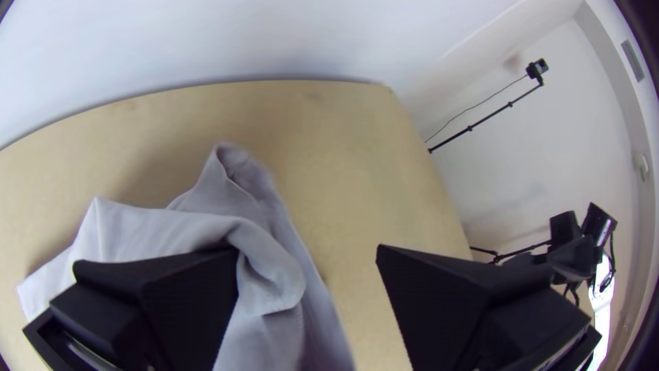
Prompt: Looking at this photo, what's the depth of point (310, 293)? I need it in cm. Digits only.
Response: 26.6

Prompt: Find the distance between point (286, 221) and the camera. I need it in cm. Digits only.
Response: 28.2

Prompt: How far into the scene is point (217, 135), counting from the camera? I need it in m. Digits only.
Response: 0.276

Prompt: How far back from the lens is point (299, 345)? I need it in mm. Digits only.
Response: 219

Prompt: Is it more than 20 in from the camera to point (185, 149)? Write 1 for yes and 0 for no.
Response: 0

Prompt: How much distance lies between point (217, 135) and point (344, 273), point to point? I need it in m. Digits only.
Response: 0.244

